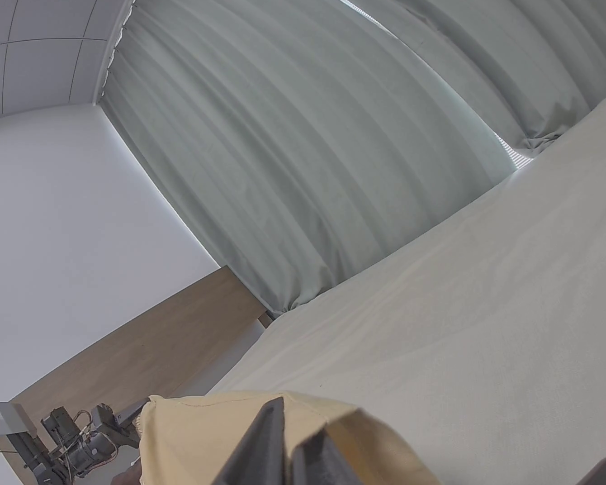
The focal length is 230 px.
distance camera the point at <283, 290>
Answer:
132.6 centimeters
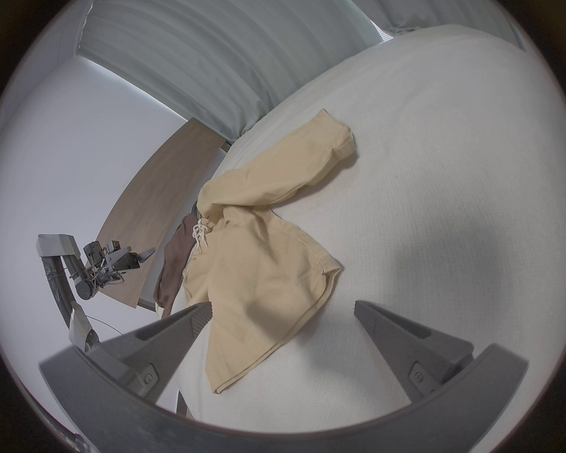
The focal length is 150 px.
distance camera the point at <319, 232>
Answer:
14.6 centimeters
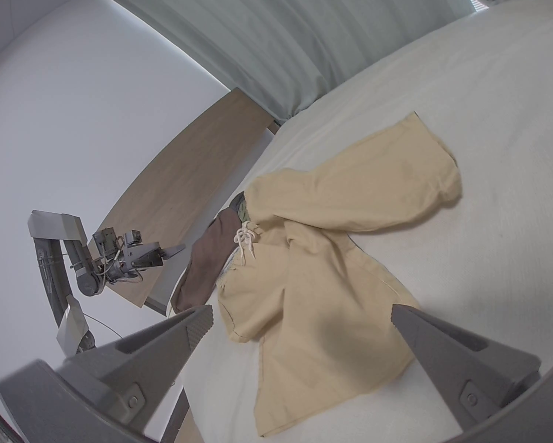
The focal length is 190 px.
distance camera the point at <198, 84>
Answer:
119.7 centimeters
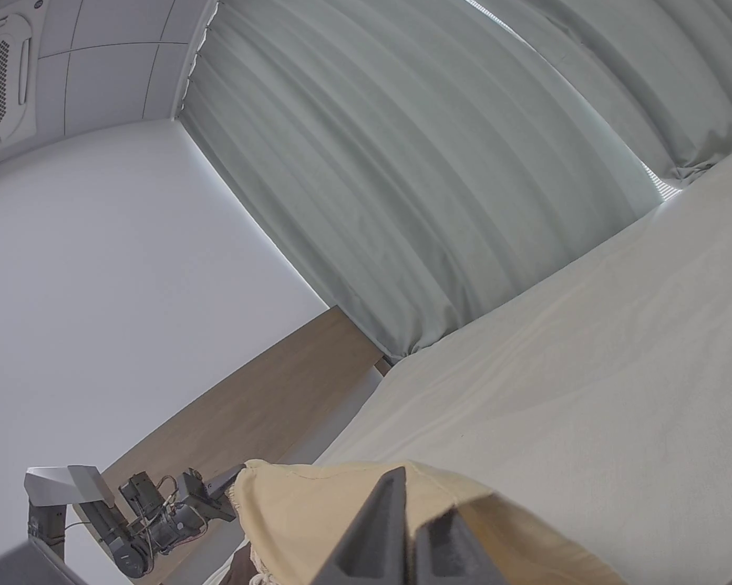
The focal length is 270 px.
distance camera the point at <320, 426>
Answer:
111.1 centimeters
